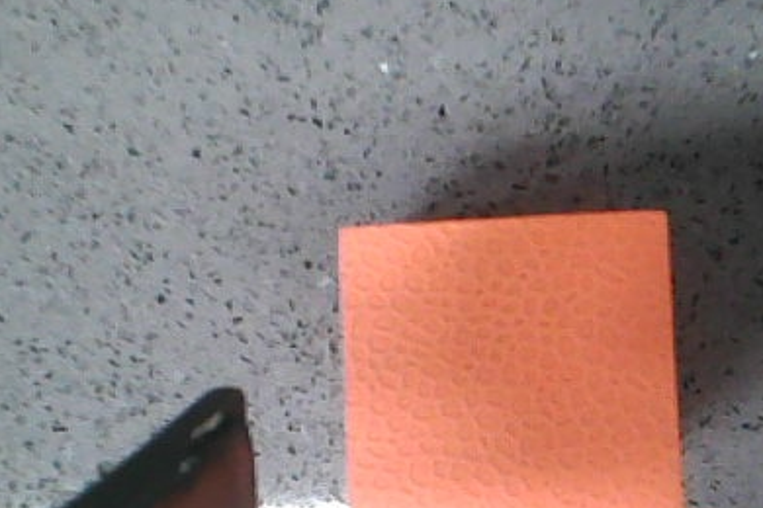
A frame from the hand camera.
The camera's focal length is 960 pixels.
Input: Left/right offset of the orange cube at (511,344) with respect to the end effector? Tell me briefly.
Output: About 0.6 cm to the left.
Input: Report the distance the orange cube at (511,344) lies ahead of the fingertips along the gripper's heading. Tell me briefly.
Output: Approx. 5.3 cm.
